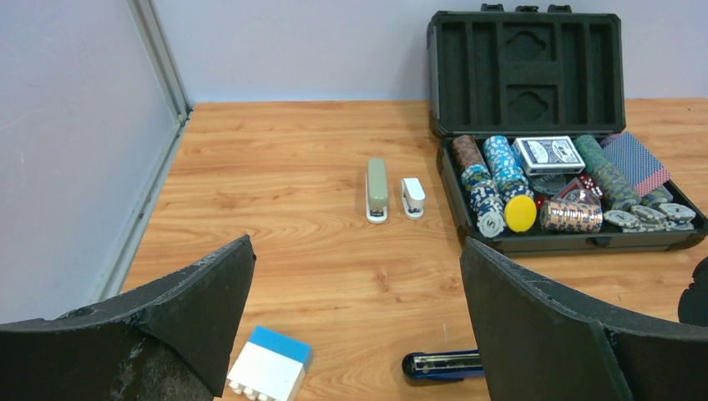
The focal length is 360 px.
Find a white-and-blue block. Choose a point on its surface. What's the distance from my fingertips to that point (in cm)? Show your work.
Where the fingertips would meet: pixel (357, 246), depth ≈ 14.9 cm
White-and-blue block: pixel (269, 369), depth ≈ 34.9 cm
Forward = object depth - fingertip depth = 34.9 - 14.9 = 20.0 cm
Right of the fingertips ≈ -8.7 cm
Down from the fingertips ≈ 14.4 cm
Straight-line distance = sqrt(forward^2 + right^2 + down^2) = sqrt(20.0^2 + (-8.7)^2 + 14.4^2) = 26.1 cm
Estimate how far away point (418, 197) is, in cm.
50.4
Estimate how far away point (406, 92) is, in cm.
74.0
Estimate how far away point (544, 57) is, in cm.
61.6
